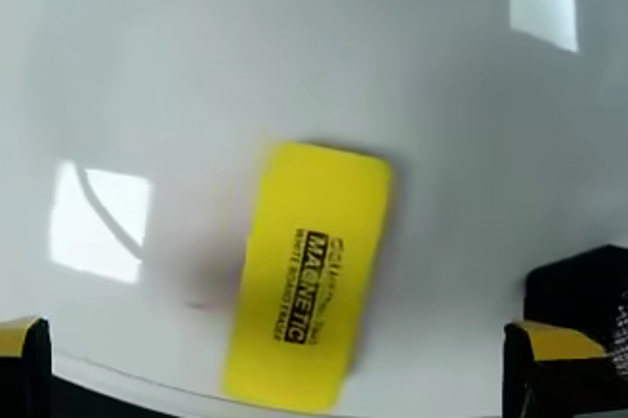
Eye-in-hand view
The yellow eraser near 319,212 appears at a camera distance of 15 cm.
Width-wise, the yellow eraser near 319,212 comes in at 5 cm.
